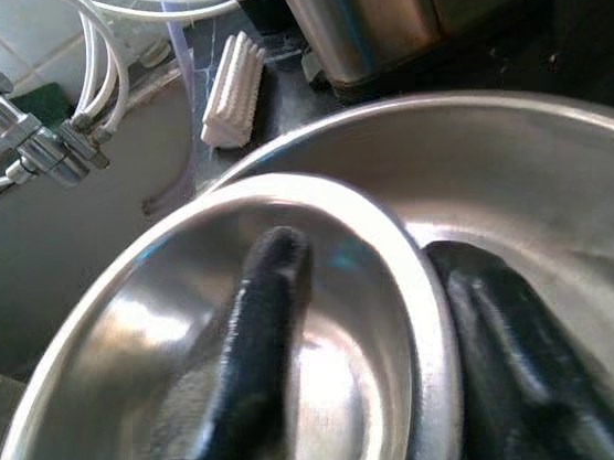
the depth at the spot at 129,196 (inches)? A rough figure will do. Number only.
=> 19
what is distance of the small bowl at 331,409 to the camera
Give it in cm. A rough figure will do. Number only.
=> 13
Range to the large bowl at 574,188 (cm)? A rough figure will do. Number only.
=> 12
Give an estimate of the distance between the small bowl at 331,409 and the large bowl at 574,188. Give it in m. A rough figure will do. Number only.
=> 0.09
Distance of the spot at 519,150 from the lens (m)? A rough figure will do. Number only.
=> 0.13
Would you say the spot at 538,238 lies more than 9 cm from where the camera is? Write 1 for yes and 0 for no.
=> 1
